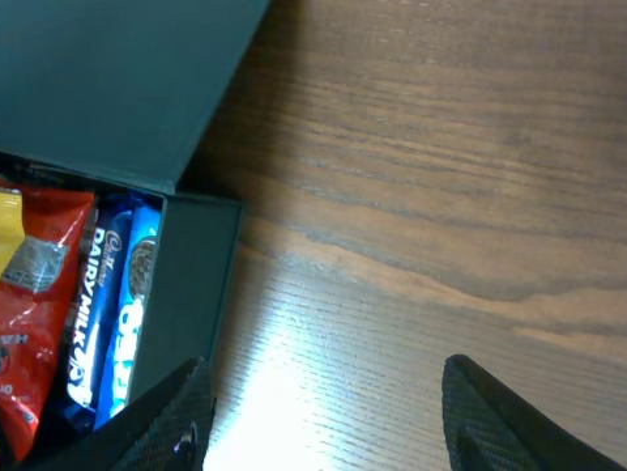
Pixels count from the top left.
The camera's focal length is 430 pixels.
(1) Estimate how far the spot at (333, 35) lies from the spot at (625, 386) in the physical scene. Measure in centimetres.
Solution: 24.8
(2) camera to the spot at (367, 431) distance pls
Measure in centimetres.
Solution: 25.0
(3) Hey, which is nearer the camera, the spot at (4, 151) or the spot at (120, 406)?
Solution: spot at (4, 151)
(4) From this vantage point, how far off is the spot at (346, 446) (centimetres)?
Solution: 25.3
(5) Tell me the distance from the viewpoint to the spot at (333, 35). Measure in centimetres.
Solution: 24.7
(6) Estimate how far from the lens the spot at (527, 370) is. Measure in centimetres.
Solution: 22.7
(7) How far does the spot at (527, 370) sit from the spot at (367, 431) (centimetres)?
Solution: 9.6
(8) How far are the spot at (120, 406) and the spot at (346, 446) from each other (centimetres)?
Solution: 13.2
